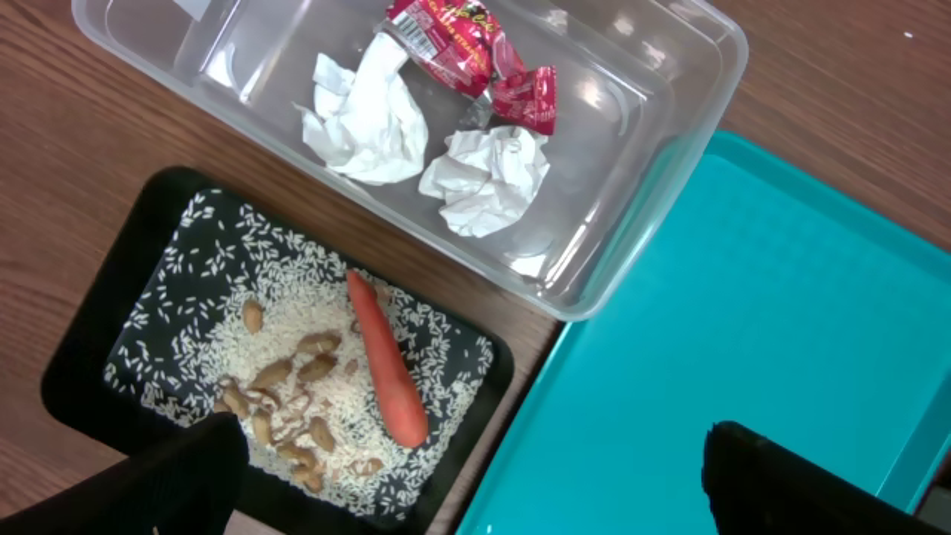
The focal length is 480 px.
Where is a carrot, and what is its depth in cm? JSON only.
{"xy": [401, 403], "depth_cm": 32.8}
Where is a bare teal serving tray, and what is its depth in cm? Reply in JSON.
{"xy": [770, 327], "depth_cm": 36.8}
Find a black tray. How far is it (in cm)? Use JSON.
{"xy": [100, 413], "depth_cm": 34.4}
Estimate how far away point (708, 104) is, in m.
0.263
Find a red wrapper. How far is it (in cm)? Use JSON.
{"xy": [448, 30], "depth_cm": 31.7}
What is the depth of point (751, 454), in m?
0.081
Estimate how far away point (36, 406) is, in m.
0.347
